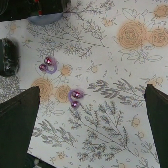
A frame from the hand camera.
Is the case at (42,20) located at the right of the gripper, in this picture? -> no
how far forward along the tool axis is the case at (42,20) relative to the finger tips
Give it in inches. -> 6.7 inches
